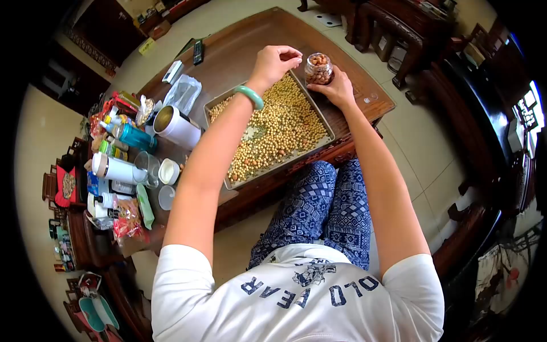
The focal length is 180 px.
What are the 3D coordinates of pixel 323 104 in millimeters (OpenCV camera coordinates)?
(115, -182, 451)

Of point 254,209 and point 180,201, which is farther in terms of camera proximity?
point 254,209

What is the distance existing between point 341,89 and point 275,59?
0.185 metres

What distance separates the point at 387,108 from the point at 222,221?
706 mm

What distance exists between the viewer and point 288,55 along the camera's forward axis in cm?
32.7

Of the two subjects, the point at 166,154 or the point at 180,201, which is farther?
the point at 166,154

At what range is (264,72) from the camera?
29.4cm

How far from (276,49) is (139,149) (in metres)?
0.552

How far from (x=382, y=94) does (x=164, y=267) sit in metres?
0.635

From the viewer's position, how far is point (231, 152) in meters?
0.319

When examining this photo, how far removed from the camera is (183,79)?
0.467 metres

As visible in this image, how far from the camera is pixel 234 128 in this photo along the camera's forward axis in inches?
11.94

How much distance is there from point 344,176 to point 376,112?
214 mm

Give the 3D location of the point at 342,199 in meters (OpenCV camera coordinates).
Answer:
(0.182, 0.087, 0.500)

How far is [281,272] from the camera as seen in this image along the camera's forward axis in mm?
276

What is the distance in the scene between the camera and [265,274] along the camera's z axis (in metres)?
0.264

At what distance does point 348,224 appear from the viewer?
47.8cm

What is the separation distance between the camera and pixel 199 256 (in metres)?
0.200

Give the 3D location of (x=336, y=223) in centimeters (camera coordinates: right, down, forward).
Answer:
(17.2, 16.5, 50.7)

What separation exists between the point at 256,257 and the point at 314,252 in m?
0.207
